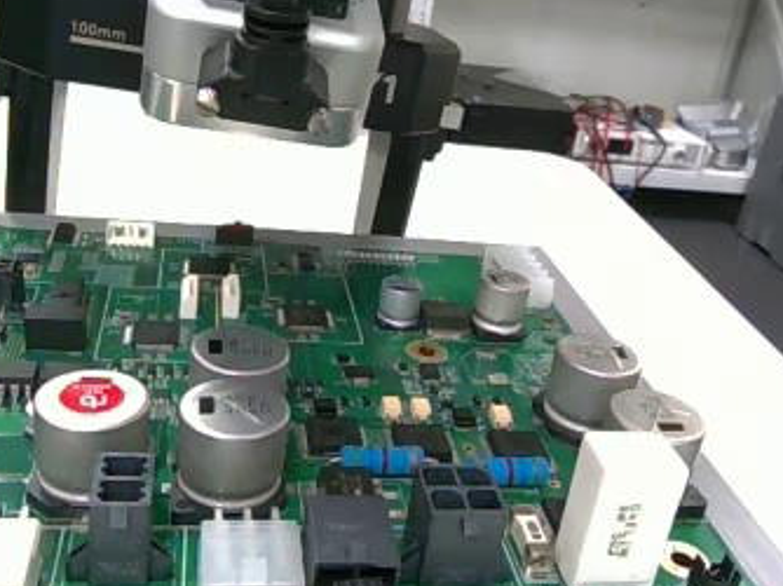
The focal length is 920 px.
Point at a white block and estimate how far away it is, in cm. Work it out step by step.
Position in the image: (620, 512)
Opposite edges: (569, 503), (671, 530)
Span in pixels = √((671 - 569)² + (530 - 503)²) = 106 px
Actual span ≈ 1.6 cm
Depth = focal length × actual span / span in pixels = 920 × 1.6 / 106 = 13.9 cm
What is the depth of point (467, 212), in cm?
74.7
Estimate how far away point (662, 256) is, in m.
0.726
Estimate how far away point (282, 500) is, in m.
0.153
